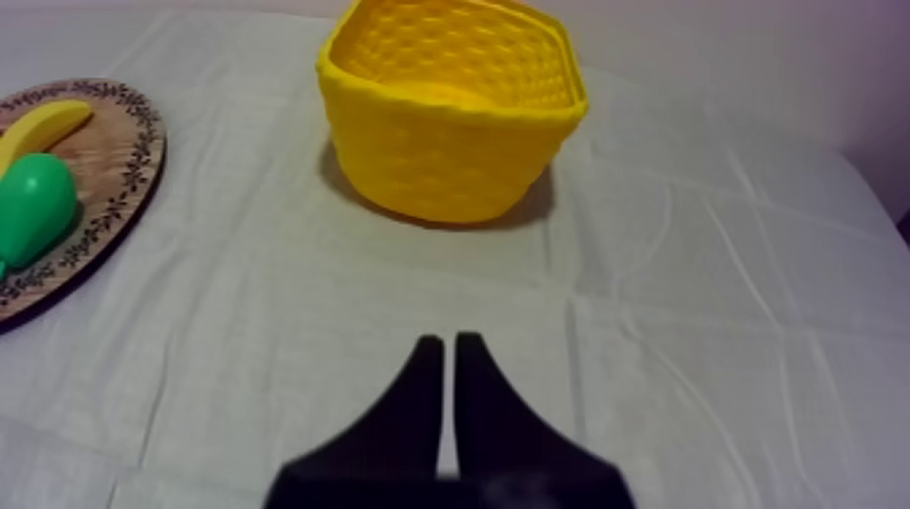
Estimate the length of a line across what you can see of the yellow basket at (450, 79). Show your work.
Physical size: about 16.3 cm
Opposite edges: (327, 111), (584, 111)
Size in the image = 584 - 327 = 257 px
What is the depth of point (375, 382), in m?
0.285
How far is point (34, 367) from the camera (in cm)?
22.9
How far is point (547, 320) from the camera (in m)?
0.340
